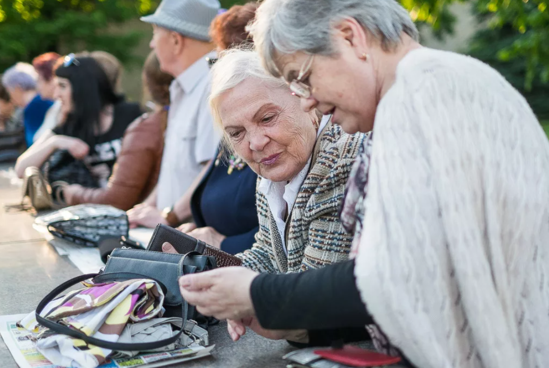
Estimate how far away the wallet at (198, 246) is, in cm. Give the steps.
Endpoints: (149, 240), (241, 262)
True span ≈ 34.6 cm
Span in pixels = sqrt((241 - 149)^2 + (262 - 240)^2) = 95 px
Focal length ≈ 670 px
Depth = focal length * true span / span in pixels = 670 * 34.6 / 95 = 244.0 cm
